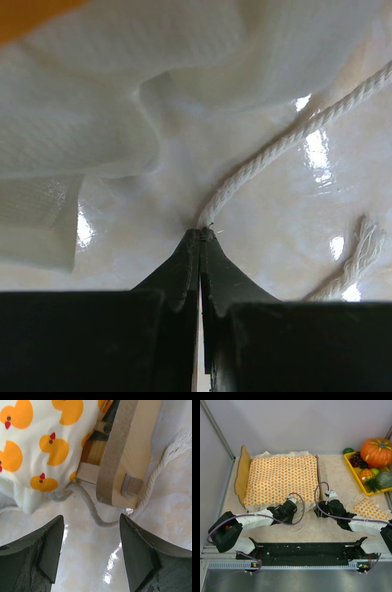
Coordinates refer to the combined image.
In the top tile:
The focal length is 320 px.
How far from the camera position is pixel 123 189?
0.463 ft

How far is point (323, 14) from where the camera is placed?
0.404 feet

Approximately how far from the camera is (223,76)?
132 mm

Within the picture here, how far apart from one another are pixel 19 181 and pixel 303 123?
0.127 meters

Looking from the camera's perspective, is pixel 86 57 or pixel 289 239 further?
pixel 289 239

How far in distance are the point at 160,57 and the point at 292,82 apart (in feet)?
0.181

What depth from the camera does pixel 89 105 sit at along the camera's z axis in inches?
5.09

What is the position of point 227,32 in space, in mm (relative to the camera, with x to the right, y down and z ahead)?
(12, -64, 124)

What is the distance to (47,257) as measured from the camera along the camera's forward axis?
0.151 m

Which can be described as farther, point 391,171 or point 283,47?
point 391,171

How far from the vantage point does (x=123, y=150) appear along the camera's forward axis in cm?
13.5

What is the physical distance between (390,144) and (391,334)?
5.46 inches

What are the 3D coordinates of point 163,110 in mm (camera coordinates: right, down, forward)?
(-13, -35, 131)

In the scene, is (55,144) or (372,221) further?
(372,221)

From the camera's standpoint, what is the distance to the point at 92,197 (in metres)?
0.141

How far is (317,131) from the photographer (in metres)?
0.139

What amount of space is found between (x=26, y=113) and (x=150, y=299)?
123mm
